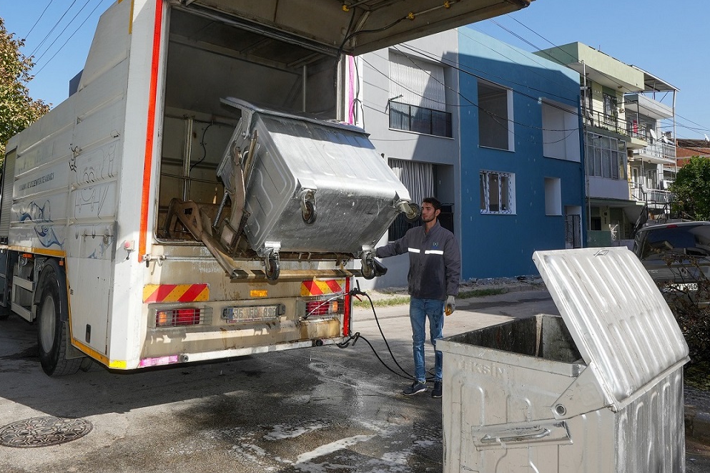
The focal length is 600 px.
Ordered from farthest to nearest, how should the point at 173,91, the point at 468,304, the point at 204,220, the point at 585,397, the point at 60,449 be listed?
the point at 468,304
the point at 173,91
the point at 204,220
the point at 60,449
the point at 585,397

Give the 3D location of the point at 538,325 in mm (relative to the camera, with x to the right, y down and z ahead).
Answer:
(1072, 515, 3766)

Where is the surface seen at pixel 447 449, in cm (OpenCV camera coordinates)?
(40, 95, 285)

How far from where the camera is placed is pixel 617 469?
2385 mm

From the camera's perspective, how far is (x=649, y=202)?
3816 centimetres

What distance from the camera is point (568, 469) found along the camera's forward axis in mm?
2461

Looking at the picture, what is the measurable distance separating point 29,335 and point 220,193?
517cm

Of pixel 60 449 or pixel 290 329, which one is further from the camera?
pixel 290 329

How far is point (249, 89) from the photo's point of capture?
254 inches

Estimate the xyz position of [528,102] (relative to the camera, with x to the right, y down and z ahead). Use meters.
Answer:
(6.34, -5.00, 22.80)

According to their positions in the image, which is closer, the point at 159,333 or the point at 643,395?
the point at 643,395

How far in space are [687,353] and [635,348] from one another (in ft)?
2.35

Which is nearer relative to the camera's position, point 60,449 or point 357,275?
point 60,449

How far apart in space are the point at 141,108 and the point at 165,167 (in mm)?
1747

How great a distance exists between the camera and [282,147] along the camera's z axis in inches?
174

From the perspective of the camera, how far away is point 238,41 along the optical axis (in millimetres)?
6018

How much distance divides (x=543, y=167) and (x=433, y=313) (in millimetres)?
18887

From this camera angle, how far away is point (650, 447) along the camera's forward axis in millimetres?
2758

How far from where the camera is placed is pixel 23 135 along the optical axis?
815 cm

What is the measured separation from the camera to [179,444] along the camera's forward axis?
4400 mm

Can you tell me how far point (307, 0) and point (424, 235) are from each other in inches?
99.9

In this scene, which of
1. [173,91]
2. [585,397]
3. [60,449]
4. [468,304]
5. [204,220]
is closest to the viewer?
[585,397]

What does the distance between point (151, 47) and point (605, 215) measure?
33842 mm
